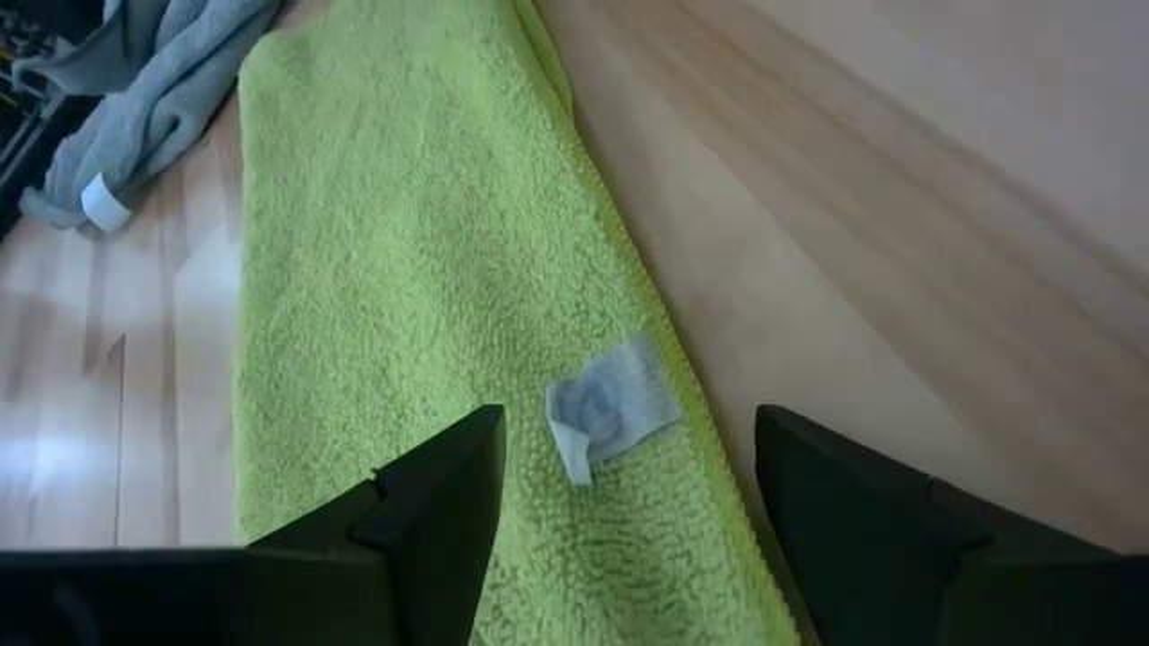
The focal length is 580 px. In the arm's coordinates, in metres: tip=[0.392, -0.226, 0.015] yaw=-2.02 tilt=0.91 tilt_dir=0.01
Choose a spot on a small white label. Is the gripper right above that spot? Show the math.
Small white label: at (607, 402)
Going straight down, the gripper lands at: (647, 437)
Gap right in the picture ≈ -0.008 m
Gap up in the picture ≈ 0.007 m
Picture right, in the arm's axes = (cos(yaw), sin(yaw)) = (cos(-2.02), sin(-2.02)) = (-0.434, -0.901)
Picture up, in the arm's axes = (-sin(yaw), cos(yaw)) = (0.901, -0.434)
Move = gap right × picture right + gap up × picture up = -0.008 × (-0.434, -0.901) + 0.007 × (0.901, -0.434) = (0.010, 0.004) m
Goal = tip + move = (0.392, -0.226) + (0.010, 0.004) = (0.402, -0.222) m
Distance to move = √(0.010² + 0.004²) = 0.011 m
Lined up (within 0.02 m)? 0.011 < 0.02, so yes
